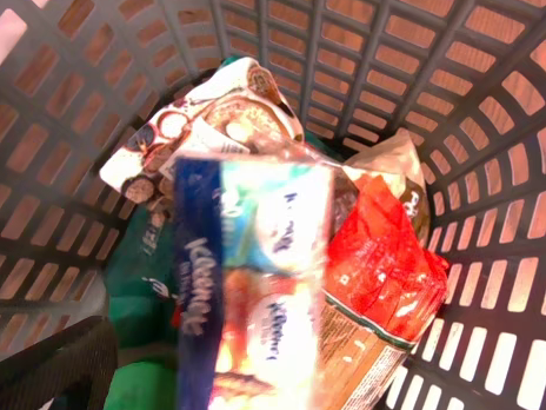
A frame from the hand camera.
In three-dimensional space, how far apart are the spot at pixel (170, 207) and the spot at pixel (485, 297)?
7.4 inches
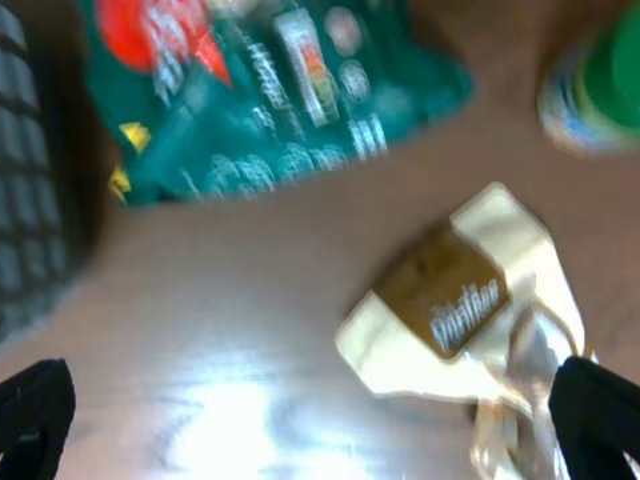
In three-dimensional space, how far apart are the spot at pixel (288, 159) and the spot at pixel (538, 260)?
6.8 inches
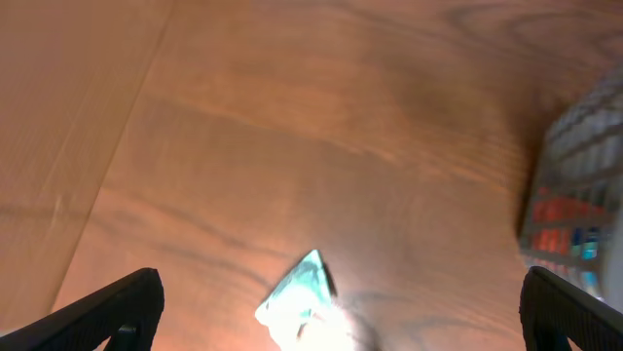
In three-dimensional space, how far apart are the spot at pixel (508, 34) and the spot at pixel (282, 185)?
16.4 inches
